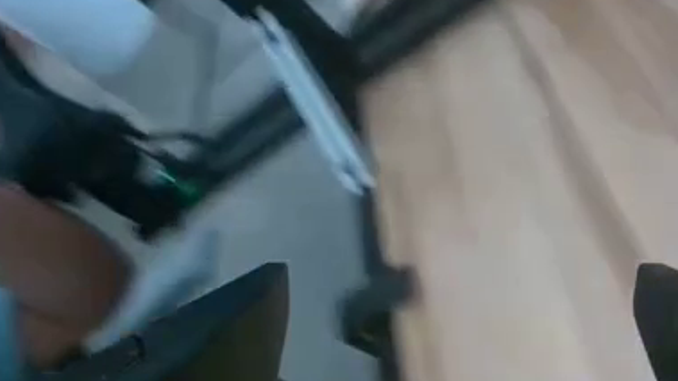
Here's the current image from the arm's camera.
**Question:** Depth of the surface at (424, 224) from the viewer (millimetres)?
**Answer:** 375 mm

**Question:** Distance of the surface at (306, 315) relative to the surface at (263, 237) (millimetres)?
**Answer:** 108 mm

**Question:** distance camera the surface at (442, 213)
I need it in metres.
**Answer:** 0.368 m

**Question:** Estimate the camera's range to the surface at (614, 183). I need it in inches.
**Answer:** 11.6 in

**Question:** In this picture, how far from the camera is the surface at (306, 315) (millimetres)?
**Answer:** 409 mm

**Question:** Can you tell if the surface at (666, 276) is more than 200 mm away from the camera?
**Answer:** No

